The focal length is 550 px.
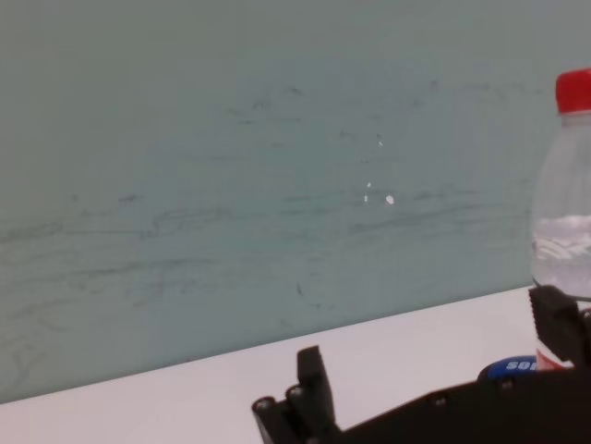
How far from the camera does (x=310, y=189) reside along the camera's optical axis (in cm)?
53.6

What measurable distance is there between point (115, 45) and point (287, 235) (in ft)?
0.733

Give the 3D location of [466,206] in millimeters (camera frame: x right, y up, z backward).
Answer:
(174, 27, -591)

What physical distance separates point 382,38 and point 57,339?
40.5cm

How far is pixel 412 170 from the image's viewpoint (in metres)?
0.564

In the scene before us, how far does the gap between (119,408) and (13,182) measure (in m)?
0.204

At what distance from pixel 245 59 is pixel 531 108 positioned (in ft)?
1.012

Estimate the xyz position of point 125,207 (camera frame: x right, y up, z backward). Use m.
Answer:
(-0.156, 0.022, -0.490)

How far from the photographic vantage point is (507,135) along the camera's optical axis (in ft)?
1.930

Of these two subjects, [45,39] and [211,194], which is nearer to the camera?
[45,39]

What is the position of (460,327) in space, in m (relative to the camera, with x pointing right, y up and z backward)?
(0.154, -0.093, -0.542)

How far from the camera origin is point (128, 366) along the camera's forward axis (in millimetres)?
519

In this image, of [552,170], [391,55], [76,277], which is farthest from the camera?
[391,55]

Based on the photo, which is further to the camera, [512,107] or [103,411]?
[512,107]

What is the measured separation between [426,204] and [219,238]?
0.711 ft

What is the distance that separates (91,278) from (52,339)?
0.064m

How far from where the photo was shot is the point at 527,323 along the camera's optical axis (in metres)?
0.536

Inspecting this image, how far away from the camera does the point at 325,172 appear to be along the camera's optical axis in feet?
1.764

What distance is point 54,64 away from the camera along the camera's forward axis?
45.1 centimetres

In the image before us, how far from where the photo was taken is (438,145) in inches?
22.32

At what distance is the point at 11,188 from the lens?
0.460 meters

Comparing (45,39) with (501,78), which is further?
(501,78)

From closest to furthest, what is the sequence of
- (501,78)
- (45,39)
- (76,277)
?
(45,39)
(76,277)
(501,78)
